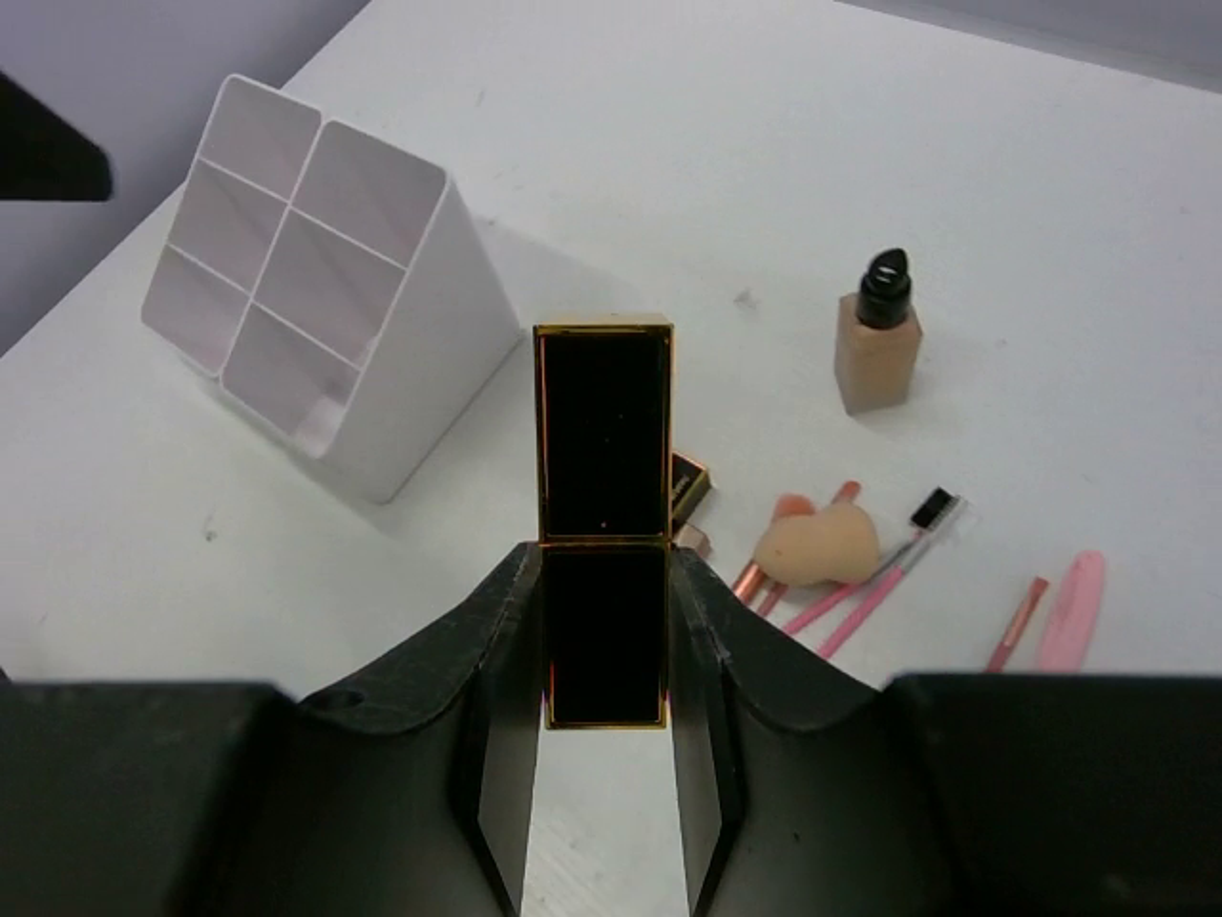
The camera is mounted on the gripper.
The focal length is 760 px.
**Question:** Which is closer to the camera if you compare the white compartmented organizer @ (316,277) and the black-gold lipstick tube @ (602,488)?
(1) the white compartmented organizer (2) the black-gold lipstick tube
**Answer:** (2)

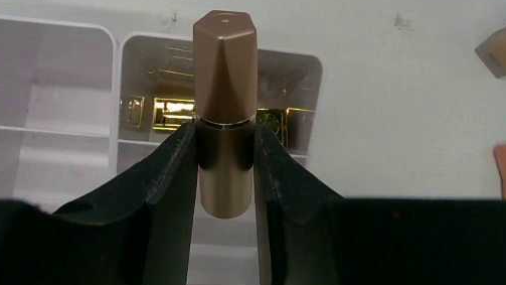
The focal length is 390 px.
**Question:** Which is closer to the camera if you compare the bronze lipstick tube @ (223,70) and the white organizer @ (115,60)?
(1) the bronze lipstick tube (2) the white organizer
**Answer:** (1)

